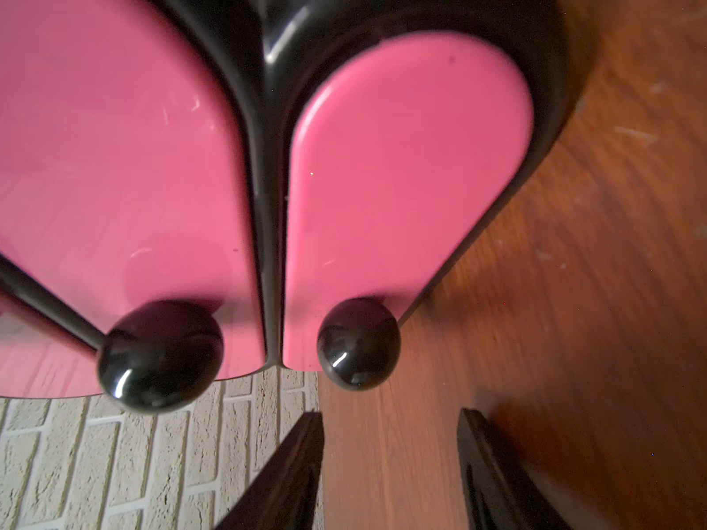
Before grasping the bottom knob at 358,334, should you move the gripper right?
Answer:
no
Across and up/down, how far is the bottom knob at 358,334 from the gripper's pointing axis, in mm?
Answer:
left: 13 mm, up: 26 mm
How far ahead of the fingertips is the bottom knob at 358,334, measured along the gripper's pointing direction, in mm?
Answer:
13 mm
